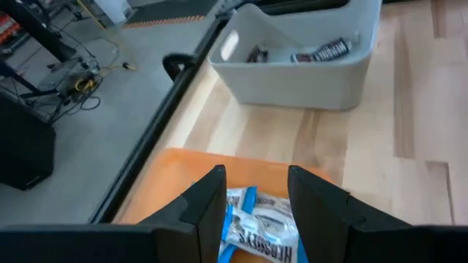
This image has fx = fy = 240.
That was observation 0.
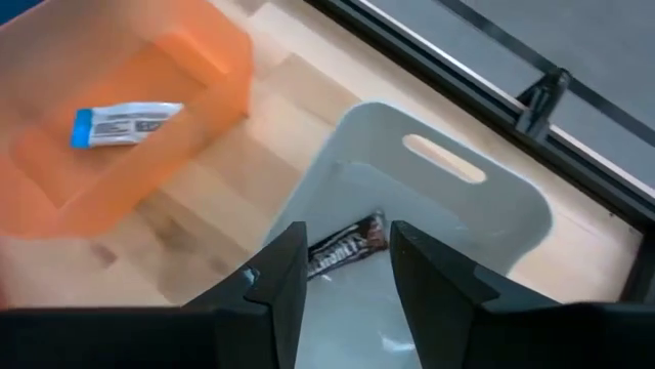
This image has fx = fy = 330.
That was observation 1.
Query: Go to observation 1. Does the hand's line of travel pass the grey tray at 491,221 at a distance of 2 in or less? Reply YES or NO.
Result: NO
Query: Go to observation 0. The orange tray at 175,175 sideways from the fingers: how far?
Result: left 3.2 in
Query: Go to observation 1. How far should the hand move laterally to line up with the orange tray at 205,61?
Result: left 4.6 in
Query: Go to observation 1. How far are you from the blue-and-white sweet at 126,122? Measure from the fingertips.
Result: roughly 8.7 in
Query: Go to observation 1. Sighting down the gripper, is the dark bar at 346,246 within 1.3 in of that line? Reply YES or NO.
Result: NO
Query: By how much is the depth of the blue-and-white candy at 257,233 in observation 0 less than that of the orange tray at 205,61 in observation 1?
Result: 3.1 in
